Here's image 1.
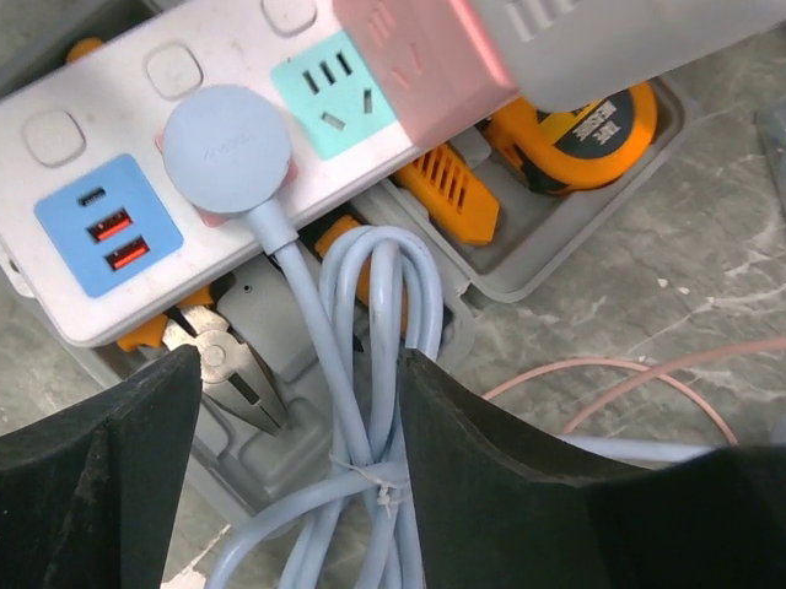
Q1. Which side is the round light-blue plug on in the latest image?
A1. left

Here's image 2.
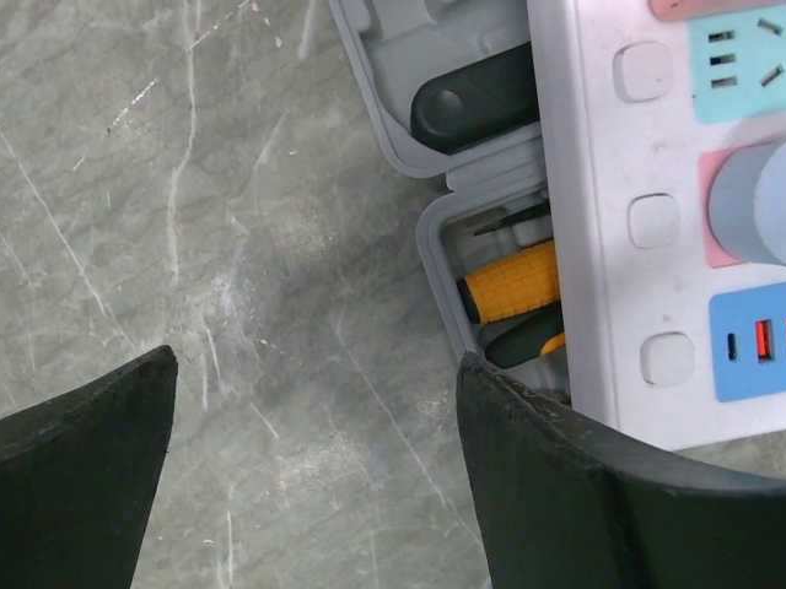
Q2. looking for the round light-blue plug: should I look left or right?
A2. right

